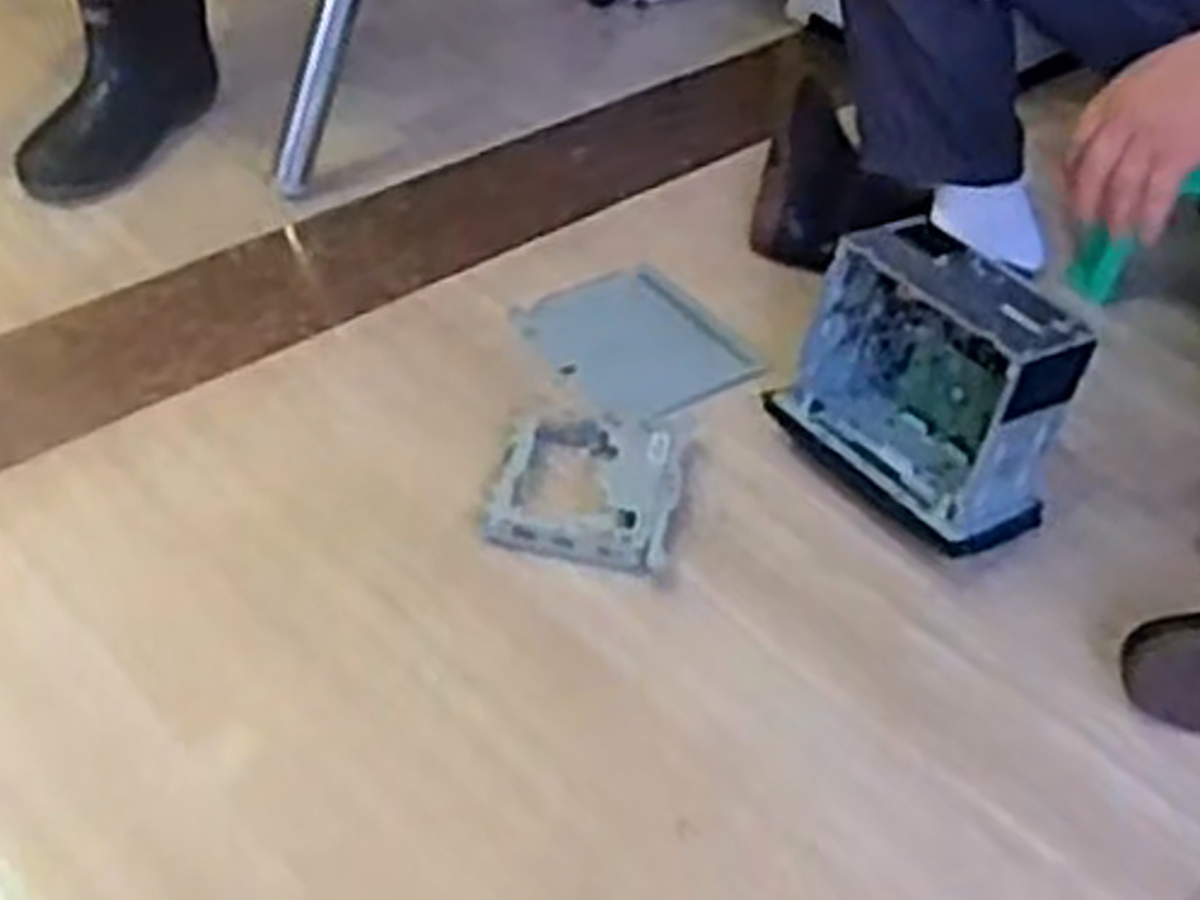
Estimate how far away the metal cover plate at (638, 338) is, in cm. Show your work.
Edges: (516, 316), (759, 373)
Real span: about 21.0 cm
Apparent span = sqrt((759 - 516)^2 + (373 - 316)^2) = 250 px
Focal length: about 1670 px
Depth = focal length * real span / apparent span = 1670 * 21.0 / 250 = 140.3 cm
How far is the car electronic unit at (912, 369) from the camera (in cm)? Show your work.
Edges: (809, 321), (1052, 454)
Real span: about 21.2 cm
Apparent span = sqrt((1052 - 809)^2 + (454 - 321)^2) = 277 px
Depth = focal length * real span / apparent span = 1670 * 21.2 / 277 = 127.8 cm
